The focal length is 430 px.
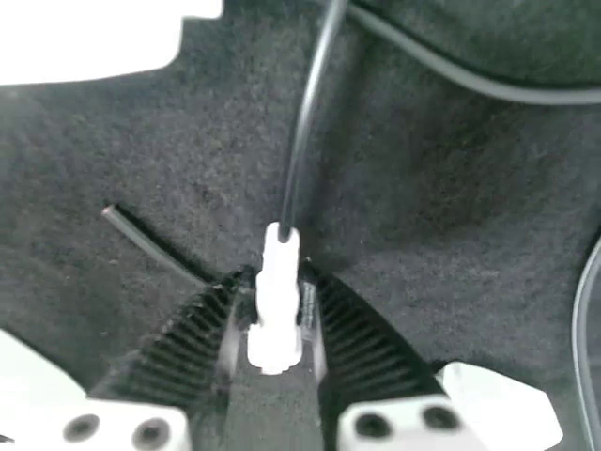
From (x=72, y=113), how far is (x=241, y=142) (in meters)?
0.040

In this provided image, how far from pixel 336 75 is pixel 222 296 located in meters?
0.062

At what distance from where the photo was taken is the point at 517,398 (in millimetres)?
169

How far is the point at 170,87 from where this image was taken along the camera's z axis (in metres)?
0.097

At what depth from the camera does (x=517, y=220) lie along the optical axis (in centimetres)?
12.1

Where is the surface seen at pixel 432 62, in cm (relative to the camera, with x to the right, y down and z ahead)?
(3.0, -3.4, 9.3)

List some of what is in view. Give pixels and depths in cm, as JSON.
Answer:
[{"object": "small white two-prong plug", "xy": [277, 315], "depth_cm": 11.9}]

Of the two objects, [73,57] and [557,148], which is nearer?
[73,57]

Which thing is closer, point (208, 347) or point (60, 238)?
point (208, 347)

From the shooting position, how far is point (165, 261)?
0.129 metres

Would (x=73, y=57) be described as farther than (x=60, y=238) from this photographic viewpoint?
No

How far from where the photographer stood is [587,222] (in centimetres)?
12.1

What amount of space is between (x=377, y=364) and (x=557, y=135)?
0.230 ft

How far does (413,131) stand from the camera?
104mm

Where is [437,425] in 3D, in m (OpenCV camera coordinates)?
(0.025, 0.036, 0.075)

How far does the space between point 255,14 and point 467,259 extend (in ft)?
0.303

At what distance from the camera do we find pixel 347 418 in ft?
0.248

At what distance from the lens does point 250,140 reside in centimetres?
10.6
